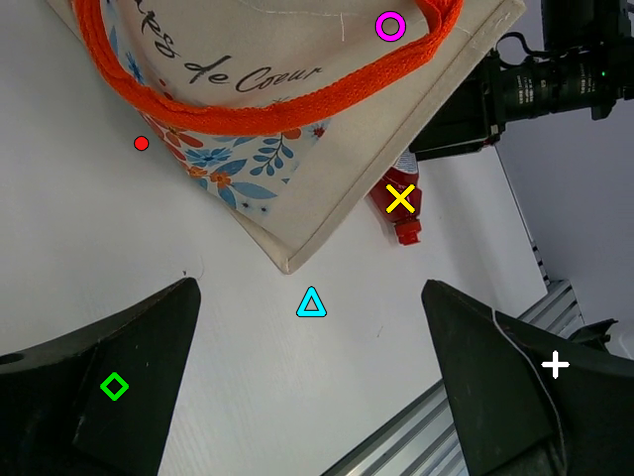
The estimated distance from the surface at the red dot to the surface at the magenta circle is 231 mm.
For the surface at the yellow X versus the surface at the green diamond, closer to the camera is the surface at the green diamond.
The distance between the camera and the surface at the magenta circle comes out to 177 mm.
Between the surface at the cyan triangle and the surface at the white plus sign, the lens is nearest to the surface at the white plus sign.
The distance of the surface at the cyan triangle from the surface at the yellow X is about 161 mm.
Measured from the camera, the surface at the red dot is 319 mm away.
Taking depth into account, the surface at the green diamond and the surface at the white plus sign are 94 mm apart.
